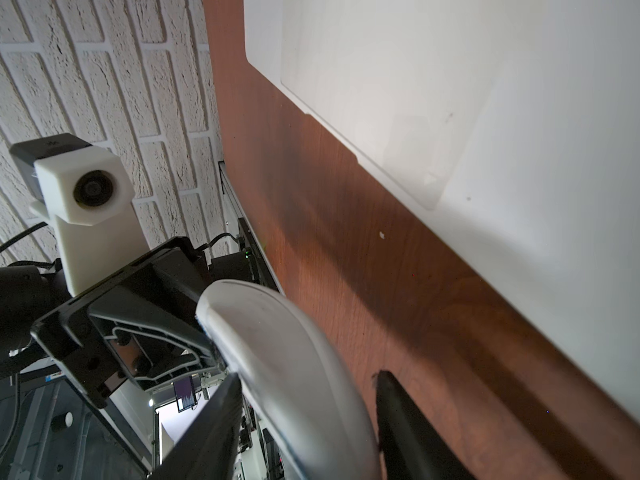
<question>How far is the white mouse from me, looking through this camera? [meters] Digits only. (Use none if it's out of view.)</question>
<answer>0.088</answer>
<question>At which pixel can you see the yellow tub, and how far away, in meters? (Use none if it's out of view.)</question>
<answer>none</answer>
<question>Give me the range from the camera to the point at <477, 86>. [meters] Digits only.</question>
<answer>0.063</answer>
